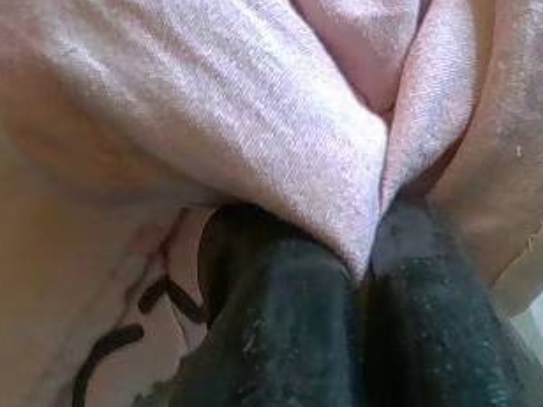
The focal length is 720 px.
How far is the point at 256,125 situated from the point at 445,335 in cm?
3.1

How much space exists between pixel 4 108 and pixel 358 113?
42 mm

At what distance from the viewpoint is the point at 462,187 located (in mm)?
93

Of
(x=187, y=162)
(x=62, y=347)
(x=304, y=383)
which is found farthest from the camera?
(x=62, y=347)

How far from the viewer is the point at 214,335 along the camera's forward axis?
6.4cm

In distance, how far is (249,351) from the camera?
0.059 meters

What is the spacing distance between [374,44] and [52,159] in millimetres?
44

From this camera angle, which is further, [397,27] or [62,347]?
[62,347]

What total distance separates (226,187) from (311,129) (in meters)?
0.012

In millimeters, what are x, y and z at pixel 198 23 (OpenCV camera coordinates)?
(-9, -21, 83)

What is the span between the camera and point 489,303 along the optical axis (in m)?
0.065

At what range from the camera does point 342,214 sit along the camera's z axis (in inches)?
2.90

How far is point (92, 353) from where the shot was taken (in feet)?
0.593

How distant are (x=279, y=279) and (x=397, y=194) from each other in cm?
2.5

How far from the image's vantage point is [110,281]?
0.581 ft

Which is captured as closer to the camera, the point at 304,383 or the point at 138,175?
the point at 304,383

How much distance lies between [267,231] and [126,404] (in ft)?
0.434

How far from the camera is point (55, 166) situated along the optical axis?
85mm

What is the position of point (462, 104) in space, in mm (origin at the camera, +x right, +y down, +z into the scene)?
(26, -13, 94)

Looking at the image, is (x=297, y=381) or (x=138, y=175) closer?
(x=297, y=381)

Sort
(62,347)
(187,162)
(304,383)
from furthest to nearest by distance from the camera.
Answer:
(62,347) → (187,162) → (304,383)

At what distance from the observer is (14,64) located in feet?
0.271

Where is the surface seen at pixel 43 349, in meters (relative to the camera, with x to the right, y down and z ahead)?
(-0.056, 0.036, 0.174)
